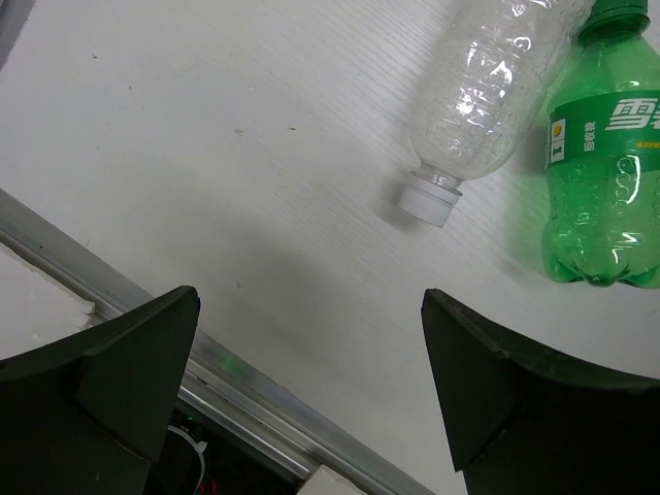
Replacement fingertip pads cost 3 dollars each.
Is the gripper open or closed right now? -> Open
From where this photo was taken, how far away is the spot at (x=285, y=180)? -> about 0.270 metres
What's nearer the camera in this picture, the white bench at (x=206, y=155) or the spot at (x=632, y=213)? -> the spot at (x=632, y=213)
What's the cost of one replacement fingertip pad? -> 3 dollars
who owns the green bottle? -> Can't tell from the photo.
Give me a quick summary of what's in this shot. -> Two dark gripper fingers are over a white surface with a metal-trimmed edge, with a clear white-capped plastic bottle and a green plastic bottle lying at the upper right.
